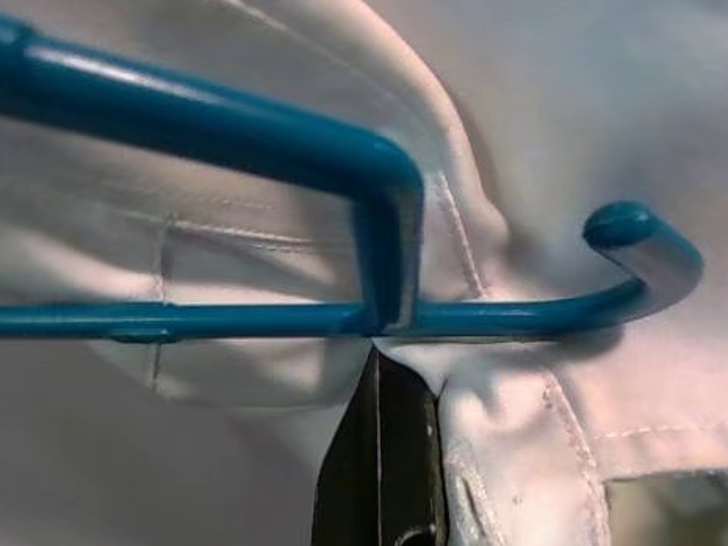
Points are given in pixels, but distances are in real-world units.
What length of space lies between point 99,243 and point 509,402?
0.215ft

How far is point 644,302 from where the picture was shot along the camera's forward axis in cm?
8.2

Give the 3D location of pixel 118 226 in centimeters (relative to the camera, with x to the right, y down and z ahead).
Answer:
(-3.7, -0.7, 9.7)

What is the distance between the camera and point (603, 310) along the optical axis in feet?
0.28

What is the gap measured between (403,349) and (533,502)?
2.7 cm

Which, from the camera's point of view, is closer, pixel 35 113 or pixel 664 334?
pixel 35 113

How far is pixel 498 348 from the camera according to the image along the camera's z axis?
9.2cm

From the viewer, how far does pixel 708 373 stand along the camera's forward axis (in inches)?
3.58

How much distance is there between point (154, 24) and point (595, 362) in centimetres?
7.5

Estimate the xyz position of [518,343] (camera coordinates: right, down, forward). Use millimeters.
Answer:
(23, 10, 92)

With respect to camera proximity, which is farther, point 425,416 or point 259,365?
point 259,365

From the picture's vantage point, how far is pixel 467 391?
86 mm

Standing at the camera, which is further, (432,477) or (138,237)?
(138,237)

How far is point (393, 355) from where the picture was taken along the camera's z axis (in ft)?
0.30

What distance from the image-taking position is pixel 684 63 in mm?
76

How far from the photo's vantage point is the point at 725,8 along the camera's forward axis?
0.238ft

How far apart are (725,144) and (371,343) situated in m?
0.06

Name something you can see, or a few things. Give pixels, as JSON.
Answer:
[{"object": "blue hanger", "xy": [185, 119]}]
